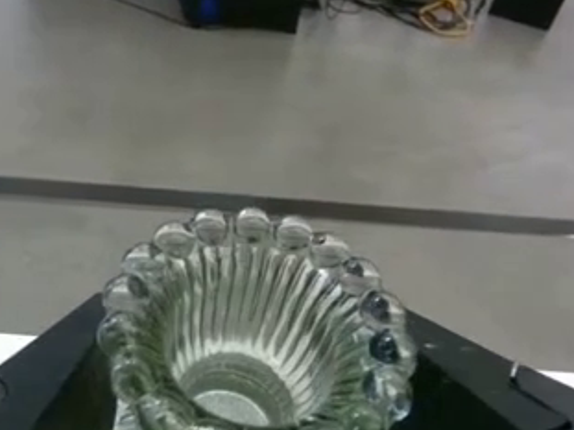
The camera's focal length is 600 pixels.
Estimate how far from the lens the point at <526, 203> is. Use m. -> 1.913m
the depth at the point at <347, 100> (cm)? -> 216.1cm
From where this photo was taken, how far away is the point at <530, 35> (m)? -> 2.796m
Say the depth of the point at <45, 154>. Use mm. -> 1664mm
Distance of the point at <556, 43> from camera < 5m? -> yes
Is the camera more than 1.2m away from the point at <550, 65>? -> yes
